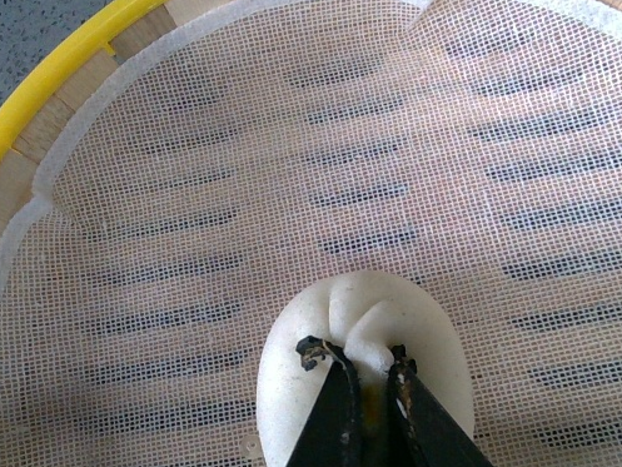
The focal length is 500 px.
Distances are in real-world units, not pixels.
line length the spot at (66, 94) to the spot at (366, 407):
11cm
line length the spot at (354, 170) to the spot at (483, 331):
6cm
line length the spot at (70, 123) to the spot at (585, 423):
15cm
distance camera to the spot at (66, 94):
13cm
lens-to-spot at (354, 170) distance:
14cm
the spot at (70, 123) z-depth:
14cm
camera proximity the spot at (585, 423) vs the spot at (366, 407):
the spot at (366, 407)
